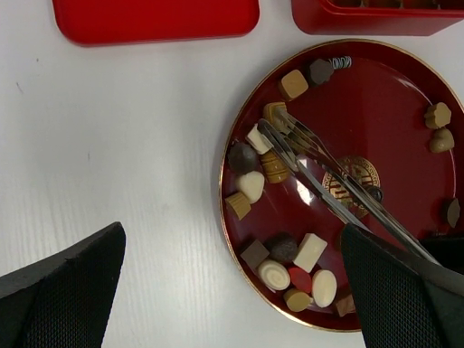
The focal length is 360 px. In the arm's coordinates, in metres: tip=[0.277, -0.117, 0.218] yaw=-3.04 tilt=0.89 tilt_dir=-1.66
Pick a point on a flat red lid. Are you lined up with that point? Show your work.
Flat red lid: pixel (154, 3)
Going straight down, the gripper lands at: (186, 206)
Offset right in the image ≈ -0.032 m
Offset up in the image ≈ 0.189 m
Image right, in the arm's axes = (cos(yaw), sin(yaw)) = (cos(-3.04), sin(-3.04)) = (-0.995, -0.101)
Image up, in the arm's axes = (-sin(yaw), cos(yaw)) = (0.101, -0.995)
Move = offset right · image right + offset up · image up = -0.032 · (-0.995, -0.101) + 0.189 · (0.101, -0.995) = (0.051, -0.185) m
Target = tip + move = (0.277, -0.117) + (0.051, -0.185) = (0.328, -0.302) m
Distance to move = √(0.051² + (-0.185)²) = 0.192 m
Lined up (within 0.02 m)? 0.192 ≥ 0.02, so no
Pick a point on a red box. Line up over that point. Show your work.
Red box: pixel (384, 21)
Going straight down, the gripper lands at: (186, 206)
Offset right in the image ≈ 0.186 m
Offset up in the image ≈ 0.181 m
Image right, in the arm's axes = (cos(yaw), sin(yaw)) = (cos(-3.04), sin(-3.04)) = (-0.995, -0.101)
Image up, in the arm's axes = (-sin(yaw), cos(yaw)) = (0.101, -0.995)
Move = offset right · image right + offset up · image up = 0.186 · (-0.995, -0.101) + 0.181 · (0.101, -0.995) = (-0.167, -0.199) m
Target = tip + move = (0.277, -0.117) + (-0.167, -0.199) = (0.110, -0.316) m
Distance to move = √((-0.167)² + (-0.199)²) = 0.260 m
Lined up to begin with (within 0.02 m)? 0.260 ≥ 0.02, so no
